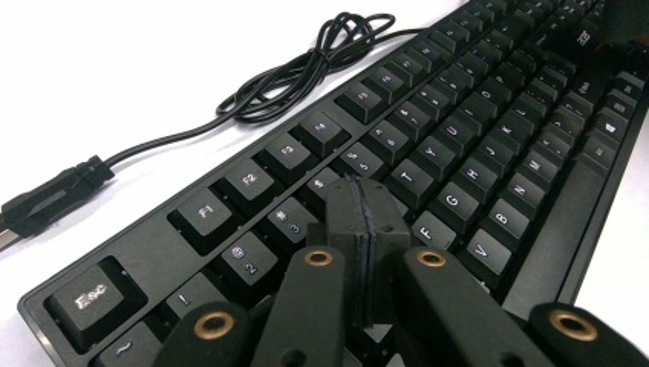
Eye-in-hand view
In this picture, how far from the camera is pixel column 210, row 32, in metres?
roughly 0.196 m
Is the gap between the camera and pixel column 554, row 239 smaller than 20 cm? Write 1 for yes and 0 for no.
1
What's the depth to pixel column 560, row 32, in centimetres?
roughly 21.9 cm
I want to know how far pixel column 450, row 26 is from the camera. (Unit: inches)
roughly 7.7 in
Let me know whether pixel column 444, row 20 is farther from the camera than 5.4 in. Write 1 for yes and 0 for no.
1
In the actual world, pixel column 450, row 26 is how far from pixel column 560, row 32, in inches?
roughly 3.4 in
